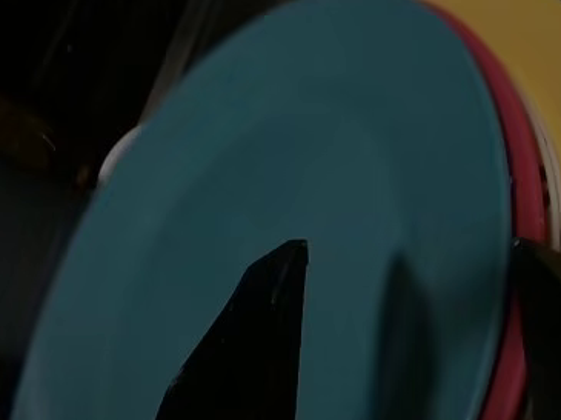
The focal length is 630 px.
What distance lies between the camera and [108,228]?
0.873ft

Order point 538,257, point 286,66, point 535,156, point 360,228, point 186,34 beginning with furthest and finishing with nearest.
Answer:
point 186,34
point 286,66
point 360,228
point 535,156
point 538,257

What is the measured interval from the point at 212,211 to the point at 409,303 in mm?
106

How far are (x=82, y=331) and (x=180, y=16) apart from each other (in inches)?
13.42

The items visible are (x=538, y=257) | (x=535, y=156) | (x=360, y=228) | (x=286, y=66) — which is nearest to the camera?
(x=538, y=257)

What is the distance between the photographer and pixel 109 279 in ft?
0.84

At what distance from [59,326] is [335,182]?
5.62 inches

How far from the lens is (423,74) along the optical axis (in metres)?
0.15

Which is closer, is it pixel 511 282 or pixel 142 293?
pixel 511 282

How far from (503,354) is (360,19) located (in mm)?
113

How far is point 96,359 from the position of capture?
0.793ft

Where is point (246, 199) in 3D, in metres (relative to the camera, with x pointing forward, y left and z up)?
(0.212, 0.011, 0.004)

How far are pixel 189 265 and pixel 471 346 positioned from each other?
130mm

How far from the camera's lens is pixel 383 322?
140mm

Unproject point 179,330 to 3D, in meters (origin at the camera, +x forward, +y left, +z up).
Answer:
(0.213, 0.033, -0.039)

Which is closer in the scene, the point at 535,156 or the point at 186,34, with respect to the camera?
the point at 535,156

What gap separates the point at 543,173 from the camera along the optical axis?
12.1 cm

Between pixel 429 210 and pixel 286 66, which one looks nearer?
pixel 429 210

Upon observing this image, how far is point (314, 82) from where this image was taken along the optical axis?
0.20 m

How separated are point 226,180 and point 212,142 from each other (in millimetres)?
20

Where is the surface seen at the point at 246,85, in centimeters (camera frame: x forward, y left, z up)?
(22.7, 1.2, 4.5)

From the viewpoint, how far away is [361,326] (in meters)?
0.15

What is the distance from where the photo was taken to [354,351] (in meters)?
0.15
